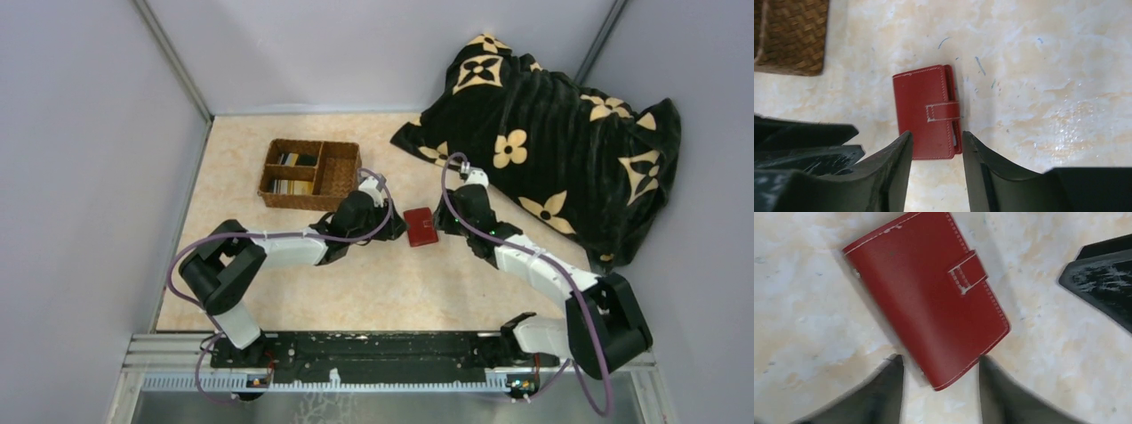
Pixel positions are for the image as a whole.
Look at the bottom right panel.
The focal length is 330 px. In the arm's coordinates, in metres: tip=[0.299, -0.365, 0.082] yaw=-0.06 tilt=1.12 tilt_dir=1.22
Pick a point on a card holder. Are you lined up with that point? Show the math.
Card holder: at (928, 294)
Spot straight below the gripper: (885, 366)
Gap right in the picture: about 0.018 m
Gap up in the picture: about 0.044 m
Picture right, in the arm's axes = (cos(yaw), sin(yaw)) = (cos(-0.06), sin(-0.06)) = (0.998, -0.060)
Picture up, in the arm's axes = (-sin(yaw), cos(yaw)) = (0.060, 0.998)
Move = gap right * picture right + gap up * picture up = 0.018 * (0.998, -0.060) + 0.044 * (0.060, 0.998) = (0.021, 0.043) m
Target = tip + move = (0.299, -0.365) + (0.021, 0.043) = (0.320, -0.322) m
Distance to move = sqrt(0.021^2 + 0.043^2) = 0.048 m
Lined up (within 0.02 m)? 0.048 >= 0.02, so no
